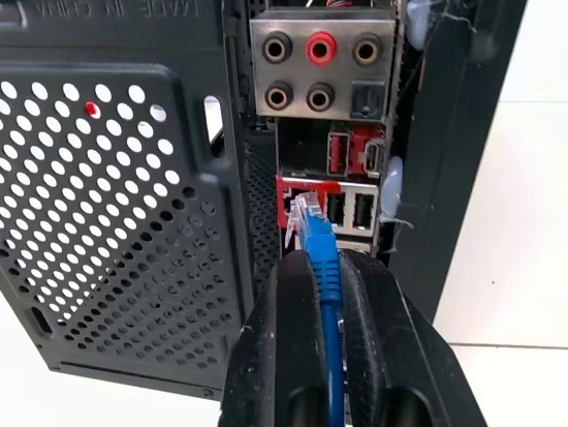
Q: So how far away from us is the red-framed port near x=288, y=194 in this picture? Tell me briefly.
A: Seen from the camera, the red-framed port near x=288, y=194 lies at a depth of 12.7 centimeters.
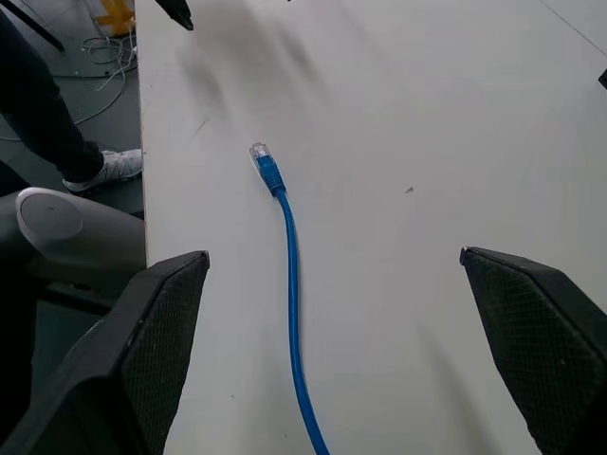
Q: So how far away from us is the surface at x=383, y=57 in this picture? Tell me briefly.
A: Seen from the camera, the surface at x=383, y=57 lies at a depth of 30.7 centimeters.
